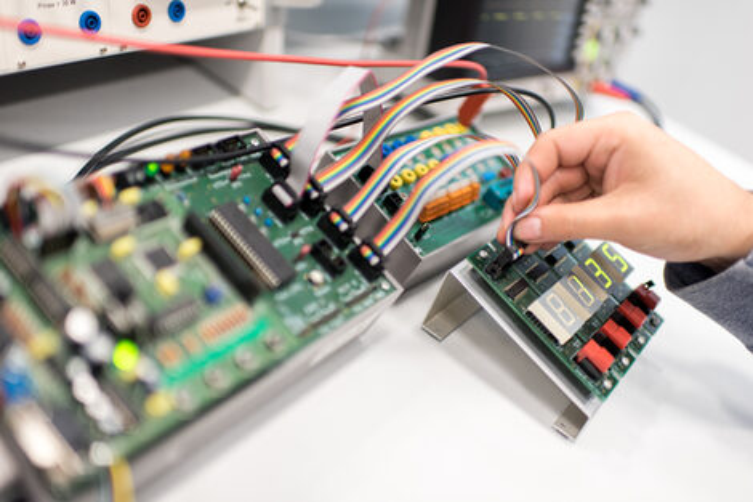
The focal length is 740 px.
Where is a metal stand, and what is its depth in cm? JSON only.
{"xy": [481, 300], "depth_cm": 42.9}
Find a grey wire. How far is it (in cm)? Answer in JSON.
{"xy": [527, 207], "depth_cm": 43.4}
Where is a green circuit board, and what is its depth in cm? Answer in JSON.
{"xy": [575, 308], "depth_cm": 44.1}
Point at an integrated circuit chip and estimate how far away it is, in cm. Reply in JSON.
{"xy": [252, 244], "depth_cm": 36.9}
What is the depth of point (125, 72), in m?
0.581
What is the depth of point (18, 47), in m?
0.421
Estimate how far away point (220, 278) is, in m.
0.352
